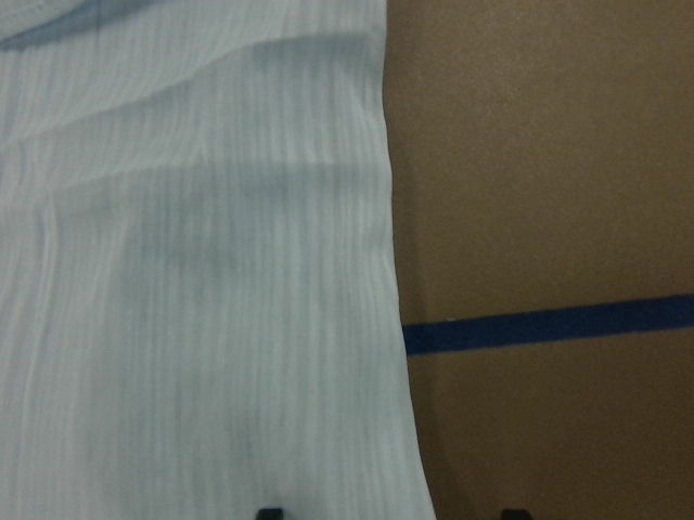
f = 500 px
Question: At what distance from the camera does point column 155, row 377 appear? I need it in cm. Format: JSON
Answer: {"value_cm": 16.2}

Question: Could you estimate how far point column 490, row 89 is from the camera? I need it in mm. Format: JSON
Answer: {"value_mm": 167}

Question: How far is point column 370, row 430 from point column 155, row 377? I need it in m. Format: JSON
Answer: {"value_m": 0.071}

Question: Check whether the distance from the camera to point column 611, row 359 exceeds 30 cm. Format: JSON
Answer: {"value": false}

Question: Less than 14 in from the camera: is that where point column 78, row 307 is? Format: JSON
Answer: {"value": true}

